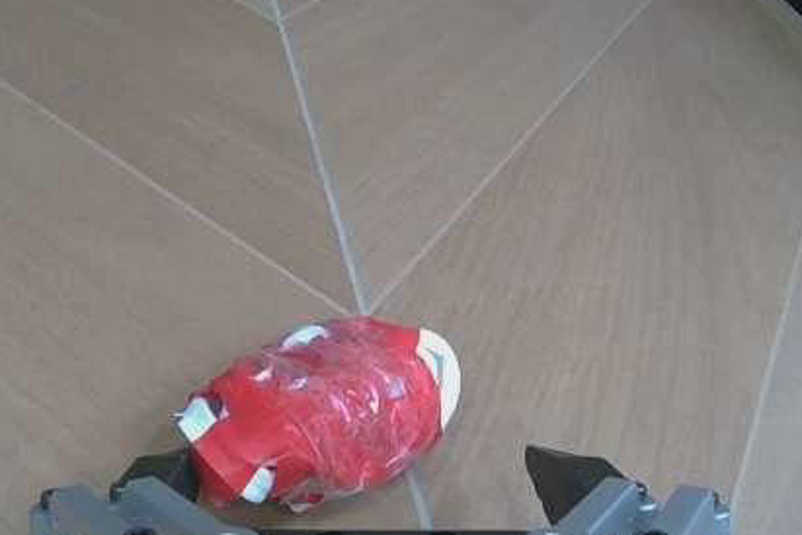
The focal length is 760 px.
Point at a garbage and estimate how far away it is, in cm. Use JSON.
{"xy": [324, 407], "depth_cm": 19.3}
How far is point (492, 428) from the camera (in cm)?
25.9
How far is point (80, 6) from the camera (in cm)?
36.7
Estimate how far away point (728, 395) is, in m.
0.30
